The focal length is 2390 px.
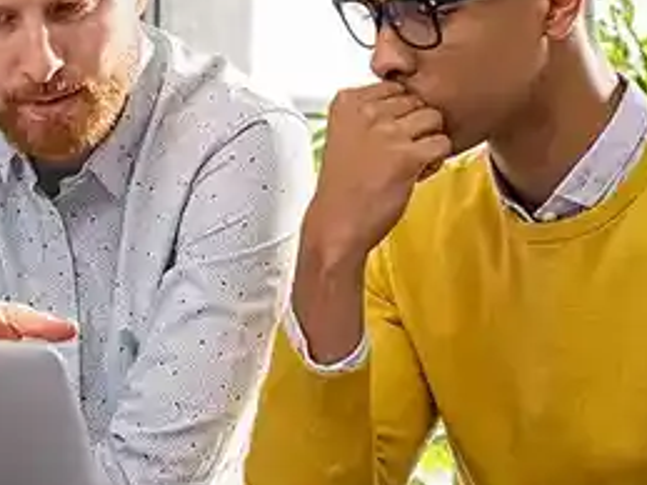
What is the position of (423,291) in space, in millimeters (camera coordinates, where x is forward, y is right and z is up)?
(1929, 80, -39)

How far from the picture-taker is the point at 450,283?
6.26 ft

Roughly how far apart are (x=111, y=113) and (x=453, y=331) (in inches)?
19.3

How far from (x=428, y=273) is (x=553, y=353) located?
14 centimetres

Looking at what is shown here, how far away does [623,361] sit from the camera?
1811 mm

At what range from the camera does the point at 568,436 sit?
1826 millimetres

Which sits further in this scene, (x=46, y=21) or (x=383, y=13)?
(x=46, y=21)

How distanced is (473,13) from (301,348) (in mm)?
288

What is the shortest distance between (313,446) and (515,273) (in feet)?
0.68

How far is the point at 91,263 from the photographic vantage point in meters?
2.29

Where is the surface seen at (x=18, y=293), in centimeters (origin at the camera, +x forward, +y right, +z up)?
(231, -30, -5)

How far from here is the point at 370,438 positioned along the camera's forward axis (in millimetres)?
1851

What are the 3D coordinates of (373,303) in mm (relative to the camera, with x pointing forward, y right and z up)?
(1966, 41, -50)

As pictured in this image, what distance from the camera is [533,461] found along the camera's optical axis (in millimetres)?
1850

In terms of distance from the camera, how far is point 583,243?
72.4 inches

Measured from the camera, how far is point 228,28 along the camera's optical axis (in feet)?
11.1

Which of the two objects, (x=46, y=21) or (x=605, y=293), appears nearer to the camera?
(x=605, y=293)

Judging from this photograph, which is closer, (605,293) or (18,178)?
(605,293)

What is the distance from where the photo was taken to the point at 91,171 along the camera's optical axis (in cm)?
226

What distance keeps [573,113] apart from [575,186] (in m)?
0.06

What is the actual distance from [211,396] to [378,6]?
44 centimetres
